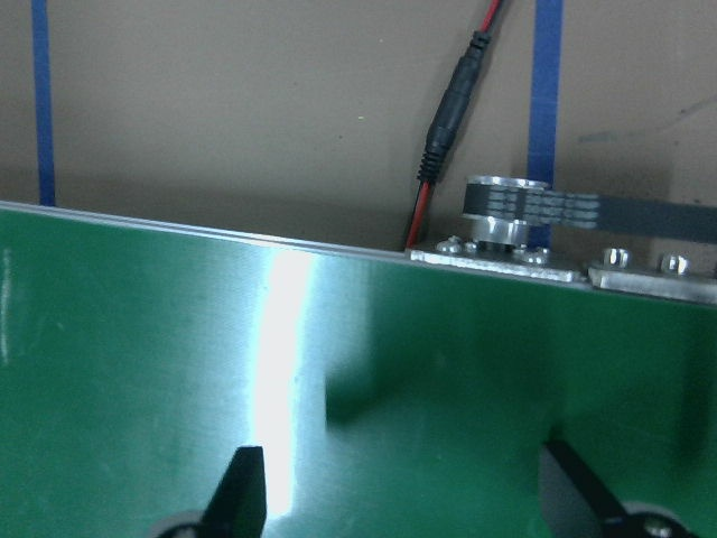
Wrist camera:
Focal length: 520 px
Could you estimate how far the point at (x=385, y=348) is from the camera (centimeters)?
15.9 centimeters.
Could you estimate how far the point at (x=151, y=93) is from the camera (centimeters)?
24.8 centimeters.
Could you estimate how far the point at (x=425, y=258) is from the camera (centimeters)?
15.4 centimeters.
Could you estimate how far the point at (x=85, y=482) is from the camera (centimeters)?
19.8 centimeters.
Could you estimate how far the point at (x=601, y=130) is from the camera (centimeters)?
19.7 centimeters.
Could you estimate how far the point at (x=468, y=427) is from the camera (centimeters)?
15.6 centimeters.
